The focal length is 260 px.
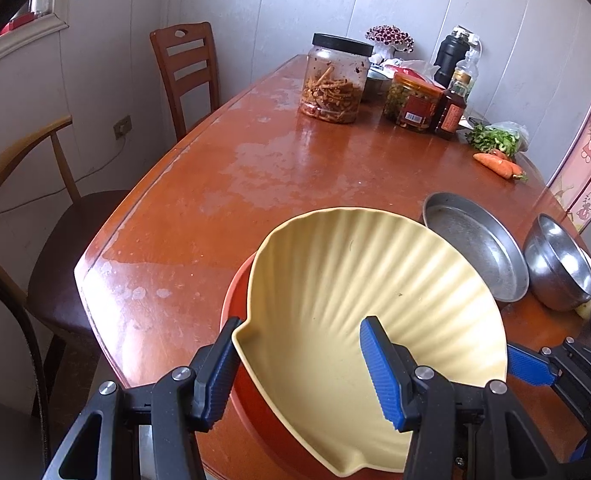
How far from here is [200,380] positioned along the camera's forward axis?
72mm

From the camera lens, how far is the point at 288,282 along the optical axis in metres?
0.14

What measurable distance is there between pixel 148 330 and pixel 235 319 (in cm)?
7.3

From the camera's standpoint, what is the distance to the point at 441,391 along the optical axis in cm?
6.2

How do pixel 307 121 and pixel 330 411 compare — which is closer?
pixel 330 411

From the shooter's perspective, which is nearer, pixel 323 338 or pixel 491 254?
pixel 323 338

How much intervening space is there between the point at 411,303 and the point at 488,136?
1.793 ft

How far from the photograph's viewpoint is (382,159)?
12.78 inches

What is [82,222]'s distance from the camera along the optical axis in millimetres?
567

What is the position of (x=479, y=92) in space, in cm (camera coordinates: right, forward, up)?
(89.3, 90.9, 74.9)

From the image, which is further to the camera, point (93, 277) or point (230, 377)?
point (93, 277)

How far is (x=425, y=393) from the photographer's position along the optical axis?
0.06 meters

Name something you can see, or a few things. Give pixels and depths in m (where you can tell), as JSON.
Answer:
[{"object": "red plate", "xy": [260, 421]}, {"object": "yellow shell-shaped plate", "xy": [350, 293], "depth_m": 0.152}]

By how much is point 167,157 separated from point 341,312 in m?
0.25

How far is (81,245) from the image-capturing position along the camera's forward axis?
51.7cm

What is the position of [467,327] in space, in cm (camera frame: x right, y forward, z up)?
(10.4, 12.8, -5.2)

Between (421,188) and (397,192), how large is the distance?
0.05 m

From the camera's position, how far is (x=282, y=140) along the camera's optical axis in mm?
317
